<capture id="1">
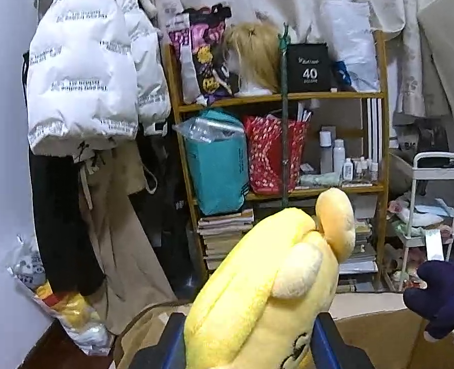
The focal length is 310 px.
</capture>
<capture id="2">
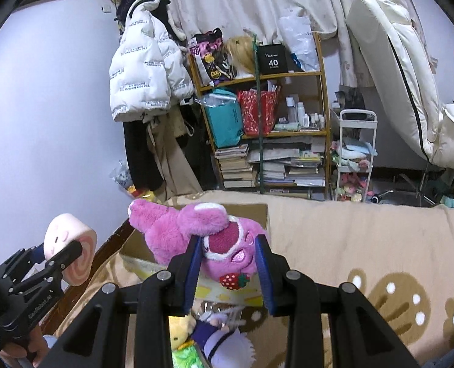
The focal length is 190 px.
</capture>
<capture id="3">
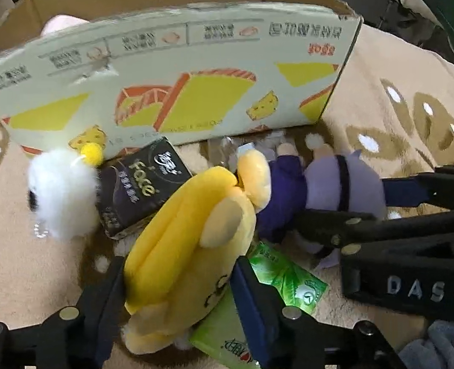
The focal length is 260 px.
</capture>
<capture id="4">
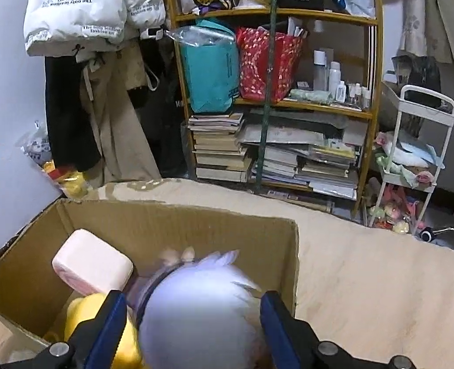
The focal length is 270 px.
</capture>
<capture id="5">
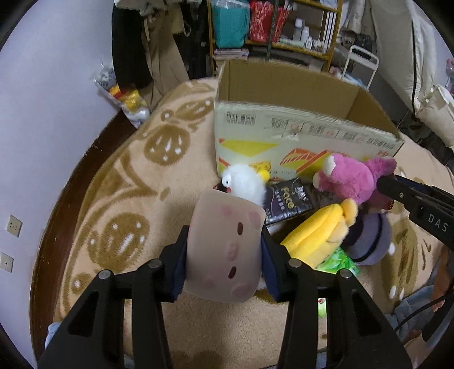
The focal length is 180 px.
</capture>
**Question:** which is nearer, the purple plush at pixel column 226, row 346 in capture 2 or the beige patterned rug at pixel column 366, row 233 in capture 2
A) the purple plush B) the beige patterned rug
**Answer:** A) the purple plush

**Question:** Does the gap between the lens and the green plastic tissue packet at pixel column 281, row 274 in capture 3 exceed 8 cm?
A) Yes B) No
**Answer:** A) Yes

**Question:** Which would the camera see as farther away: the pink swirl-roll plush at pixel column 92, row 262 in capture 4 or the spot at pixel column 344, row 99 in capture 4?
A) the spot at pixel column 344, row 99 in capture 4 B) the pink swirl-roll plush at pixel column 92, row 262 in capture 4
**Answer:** A) the spot at pixel column 344, row 99 in capture 4

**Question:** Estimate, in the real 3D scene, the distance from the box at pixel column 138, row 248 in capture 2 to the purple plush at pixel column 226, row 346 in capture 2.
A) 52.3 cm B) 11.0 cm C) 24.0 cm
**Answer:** C) 24.0 cm

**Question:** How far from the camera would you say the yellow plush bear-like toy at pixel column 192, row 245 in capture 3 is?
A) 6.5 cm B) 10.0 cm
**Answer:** B) 10.0 cm

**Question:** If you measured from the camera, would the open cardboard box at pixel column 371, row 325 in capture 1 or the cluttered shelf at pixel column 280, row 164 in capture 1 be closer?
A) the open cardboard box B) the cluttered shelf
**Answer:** A) the open cardboard box

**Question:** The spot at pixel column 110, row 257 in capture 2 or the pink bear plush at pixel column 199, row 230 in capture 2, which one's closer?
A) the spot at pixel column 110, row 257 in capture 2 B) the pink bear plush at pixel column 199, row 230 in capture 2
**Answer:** B) the pink bear plush at pixel column 199, row 230 in capture 2

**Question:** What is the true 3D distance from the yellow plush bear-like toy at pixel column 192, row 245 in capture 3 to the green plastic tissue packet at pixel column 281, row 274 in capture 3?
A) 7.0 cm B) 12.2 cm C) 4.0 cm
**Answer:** A) 7.0 cm

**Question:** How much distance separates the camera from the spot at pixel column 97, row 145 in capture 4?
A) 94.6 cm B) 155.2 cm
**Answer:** A) 94.6 cm

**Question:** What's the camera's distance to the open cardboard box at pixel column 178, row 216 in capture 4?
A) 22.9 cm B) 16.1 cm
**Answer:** A) 22.9 cm

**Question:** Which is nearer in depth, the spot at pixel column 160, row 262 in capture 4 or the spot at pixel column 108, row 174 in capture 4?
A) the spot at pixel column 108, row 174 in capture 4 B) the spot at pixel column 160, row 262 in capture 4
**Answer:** B) the spot at pixel column 160, row 262 in capture 4

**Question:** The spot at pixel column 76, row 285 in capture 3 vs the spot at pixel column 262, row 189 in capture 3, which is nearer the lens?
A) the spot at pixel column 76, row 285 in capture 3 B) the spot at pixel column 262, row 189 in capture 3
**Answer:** B) the spot at pixel column 262, row 189 in capture 3

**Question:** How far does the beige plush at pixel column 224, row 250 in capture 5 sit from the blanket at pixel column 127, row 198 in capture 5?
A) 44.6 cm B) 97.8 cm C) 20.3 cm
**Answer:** C) 20.3 cm

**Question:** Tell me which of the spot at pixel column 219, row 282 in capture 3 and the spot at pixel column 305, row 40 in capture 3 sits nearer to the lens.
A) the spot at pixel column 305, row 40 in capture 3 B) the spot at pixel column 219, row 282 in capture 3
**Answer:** B) the spot at pixel column 219, row 282 in capture 3

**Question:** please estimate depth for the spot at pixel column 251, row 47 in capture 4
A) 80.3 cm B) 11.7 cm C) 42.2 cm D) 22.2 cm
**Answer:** A) 80.3 cm

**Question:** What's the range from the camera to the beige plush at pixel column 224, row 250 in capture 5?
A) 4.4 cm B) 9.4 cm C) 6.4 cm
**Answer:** B) 9.4 cm

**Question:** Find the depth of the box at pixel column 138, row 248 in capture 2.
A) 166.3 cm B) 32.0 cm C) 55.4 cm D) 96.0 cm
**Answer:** B) 32.0 cm

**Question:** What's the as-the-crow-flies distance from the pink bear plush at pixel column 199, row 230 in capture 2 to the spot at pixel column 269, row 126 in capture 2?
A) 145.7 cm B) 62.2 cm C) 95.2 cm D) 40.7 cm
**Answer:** C) 95.2 cm

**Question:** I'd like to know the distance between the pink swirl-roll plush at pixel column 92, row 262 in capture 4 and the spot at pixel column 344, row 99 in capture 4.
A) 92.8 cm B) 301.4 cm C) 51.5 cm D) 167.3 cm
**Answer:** A) 92.8 cm

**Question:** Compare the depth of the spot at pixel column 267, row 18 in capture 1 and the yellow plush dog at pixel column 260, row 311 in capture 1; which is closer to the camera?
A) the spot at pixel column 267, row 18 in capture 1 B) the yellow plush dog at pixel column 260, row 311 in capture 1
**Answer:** B) the yellow plush dog at pixel column 260, row 311 in capture 1

